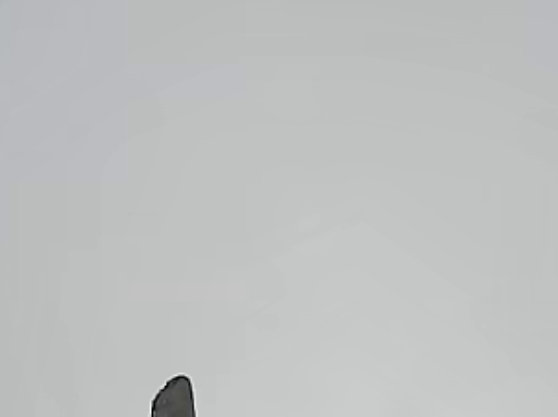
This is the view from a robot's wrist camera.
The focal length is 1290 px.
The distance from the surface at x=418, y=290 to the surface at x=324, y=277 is 2 centimeters.
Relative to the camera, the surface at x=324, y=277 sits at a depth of 32 centimeters.
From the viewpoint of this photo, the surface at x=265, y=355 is 31 centimeters away.
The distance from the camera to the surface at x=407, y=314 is 31 centimeters.
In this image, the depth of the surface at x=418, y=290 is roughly 31 centimeters.
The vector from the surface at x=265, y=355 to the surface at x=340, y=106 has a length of 7 centimeters.
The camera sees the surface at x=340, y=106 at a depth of 34 centimeters.
